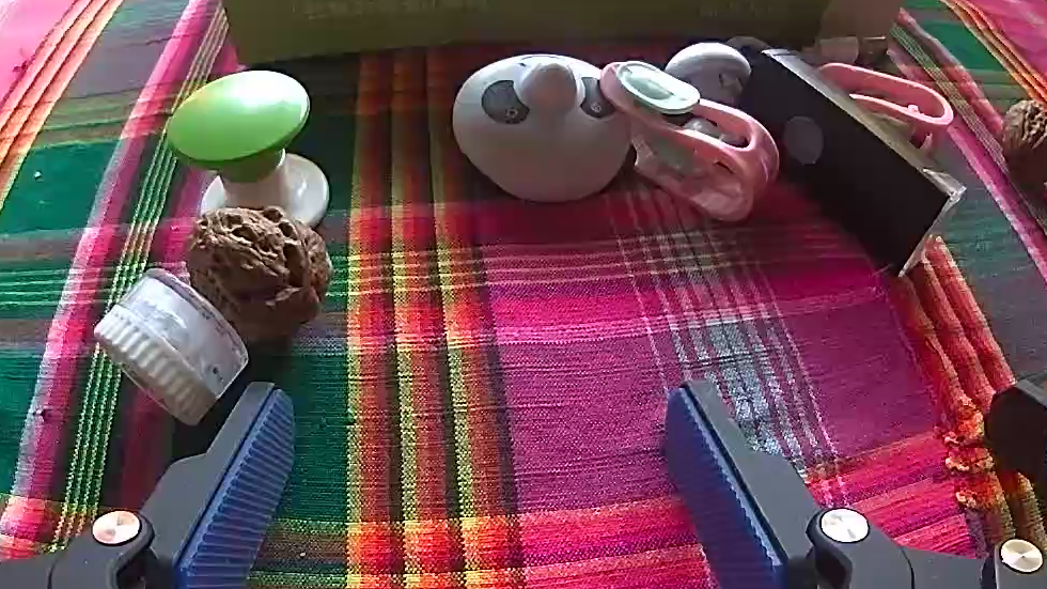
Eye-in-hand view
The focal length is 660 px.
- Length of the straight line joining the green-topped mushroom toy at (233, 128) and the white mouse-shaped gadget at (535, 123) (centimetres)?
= 6.9
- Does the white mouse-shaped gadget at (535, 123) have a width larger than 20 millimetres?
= Yes.
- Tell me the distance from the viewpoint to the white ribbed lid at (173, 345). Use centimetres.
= 10.9
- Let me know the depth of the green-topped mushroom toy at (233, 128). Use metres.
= 0.134
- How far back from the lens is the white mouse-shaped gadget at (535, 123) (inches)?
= 6.1
